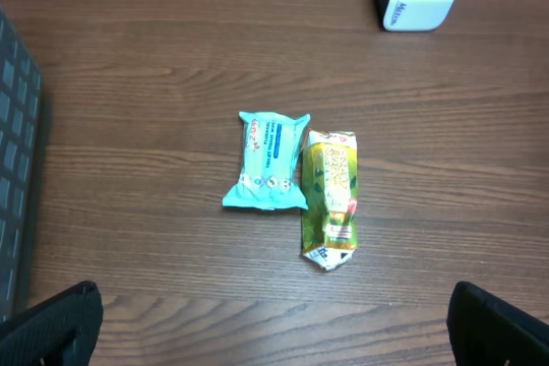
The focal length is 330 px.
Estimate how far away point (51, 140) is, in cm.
38.4
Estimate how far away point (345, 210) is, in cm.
31.4
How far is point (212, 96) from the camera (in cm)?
41.8
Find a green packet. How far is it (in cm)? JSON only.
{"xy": [330, 186], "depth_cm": 31.9}
